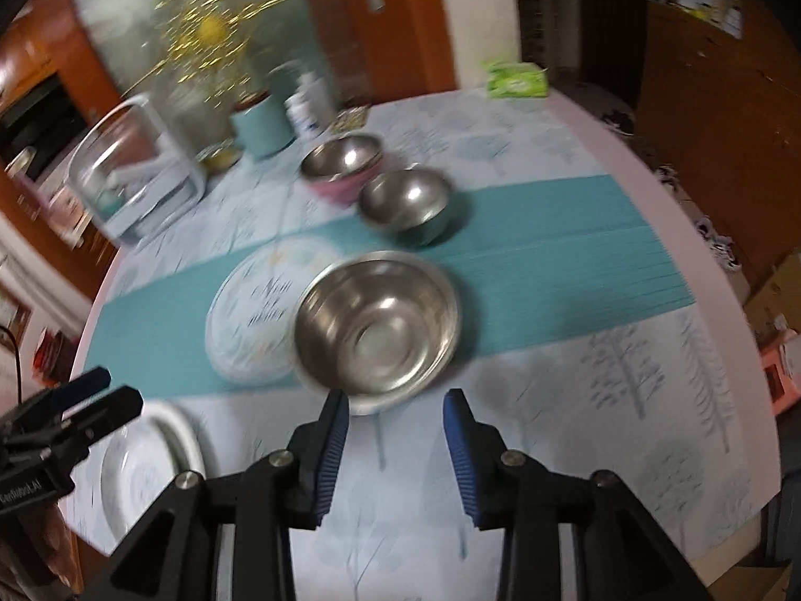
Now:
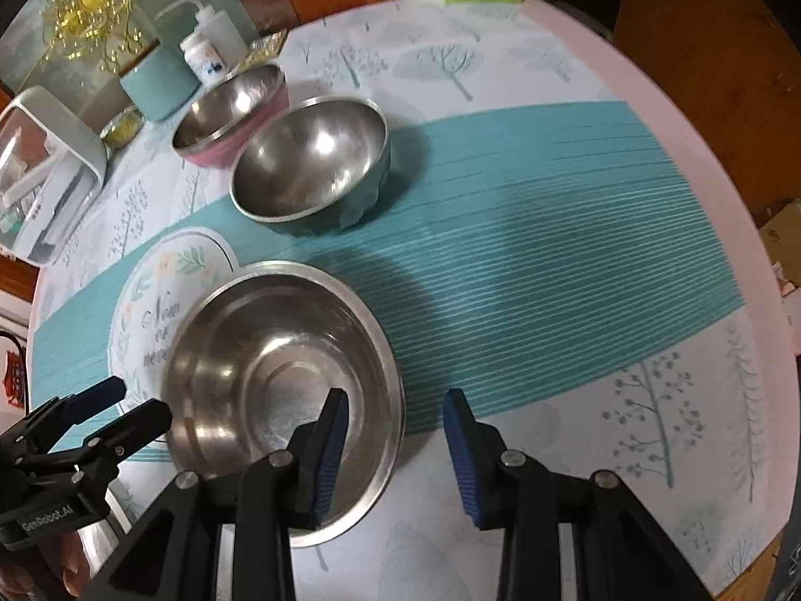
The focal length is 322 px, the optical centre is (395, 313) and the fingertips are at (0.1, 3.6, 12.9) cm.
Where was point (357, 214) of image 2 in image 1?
[431, 237]
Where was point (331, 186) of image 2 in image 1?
[416, 220]
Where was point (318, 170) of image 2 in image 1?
[409, 210]
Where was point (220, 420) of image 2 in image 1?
[326, 352]
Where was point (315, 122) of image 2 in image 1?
[409, 180]
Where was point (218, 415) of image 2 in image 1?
[325, 348]
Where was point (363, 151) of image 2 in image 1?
[436, 202]
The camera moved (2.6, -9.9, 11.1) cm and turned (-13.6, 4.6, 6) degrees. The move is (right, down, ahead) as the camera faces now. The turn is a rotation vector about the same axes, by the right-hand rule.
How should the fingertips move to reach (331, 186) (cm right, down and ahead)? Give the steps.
In image 1: (416, 220)
Lens distortion: small
Without the rotation = (416, 220) rotated by (13.6, -4.6, -6) degrees = (376, 129)
Shift in y = 129 - 186 = -57 px
Pixels from centre = 129 - 313 = -184 px
Depth = (focal length * move down - pixels from centre * move ahead) / shift = (322 * (-9.9) - (-184) * 11.1) / (-57) = (-3187.8 - (-2042.4)) / (-57) = -1145.4 / (-57) = 20.1 cm
Right of the camera ~ -4.3 cm
Down from the camera ~ -8.6 cm
From the fingertips = (right, down, depth) - fingertips = (-4.3, -8.6, 20.1) - (0.1, 3.6, 12.9) = (-4.4, -12.2, 7.2) cm
Between the fingers? no
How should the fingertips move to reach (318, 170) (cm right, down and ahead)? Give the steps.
In image 1: (409, 210)
Lens distortion: too large to triangulate
Estimated depth ~ 20.9 cm
Right of the camera ~ -5.4 cm
Down from the camera ~ -10.2 cm
From the fingertips = (right, down, depth) - fingertips = (-5.4, -10.2, 20.9) - (0.1, 3.6, 12.9) = (-5.5, -13.8, 8.0) cm
Between the fingers? no
